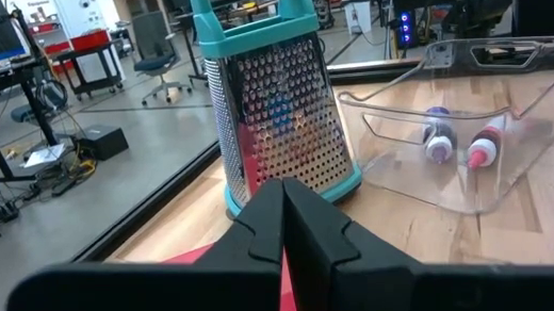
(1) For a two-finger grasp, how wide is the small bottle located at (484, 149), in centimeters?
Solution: 2.6 centimeters.
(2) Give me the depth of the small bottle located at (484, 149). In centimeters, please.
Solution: 36.3 centimeters.
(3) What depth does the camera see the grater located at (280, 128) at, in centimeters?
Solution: 33.3 centimeters.
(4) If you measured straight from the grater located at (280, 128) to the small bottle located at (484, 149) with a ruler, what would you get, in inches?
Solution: 8.8 inches.
